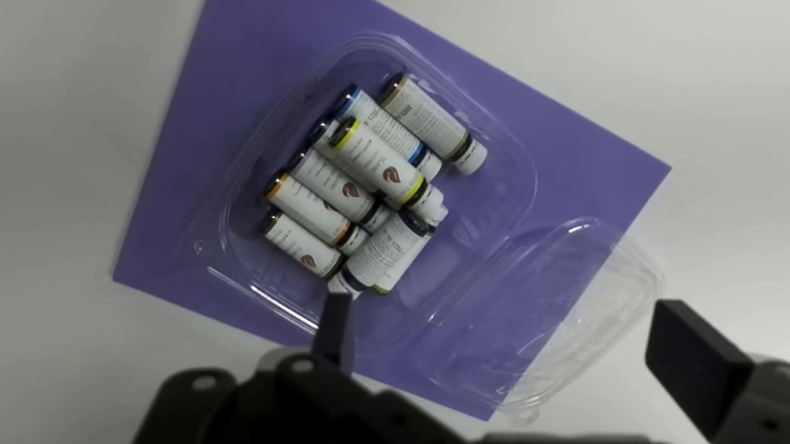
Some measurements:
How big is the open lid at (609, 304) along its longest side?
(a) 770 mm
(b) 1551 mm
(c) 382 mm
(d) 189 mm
d
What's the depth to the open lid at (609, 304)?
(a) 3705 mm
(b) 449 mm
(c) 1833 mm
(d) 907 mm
b
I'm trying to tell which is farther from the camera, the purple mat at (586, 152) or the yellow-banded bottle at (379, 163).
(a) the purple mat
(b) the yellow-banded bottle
a
